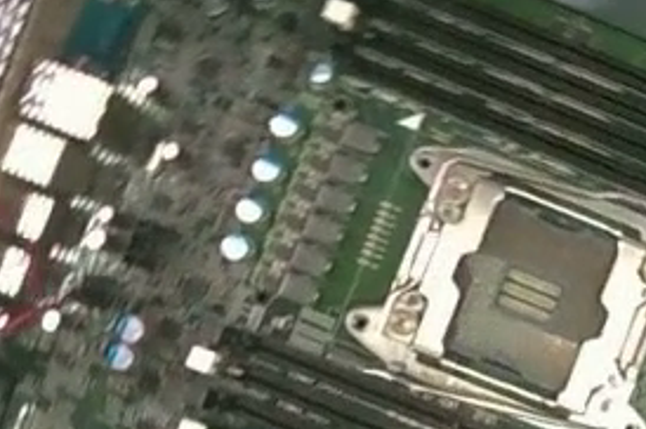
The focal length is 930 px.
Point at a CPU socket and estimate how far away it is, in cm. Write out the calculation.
Location: (522, 312)
Opposite edges: (490, 409), (566, 183)
Size in pixels = √((566 - 490)² + (409 - 183)²) = 238 px
Physical size ≈ 7.6 cm
Depth = focal length · physical size / size in pixels = 930 · 7.6 / 238 = 29.7 cm
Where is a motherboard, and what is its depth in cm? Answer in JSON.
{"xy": [453, 300], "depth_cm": 29.3}
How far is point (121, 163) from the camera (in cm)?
29.6
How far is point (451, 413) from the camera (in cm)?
29.5
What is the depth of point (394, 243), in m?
0.299
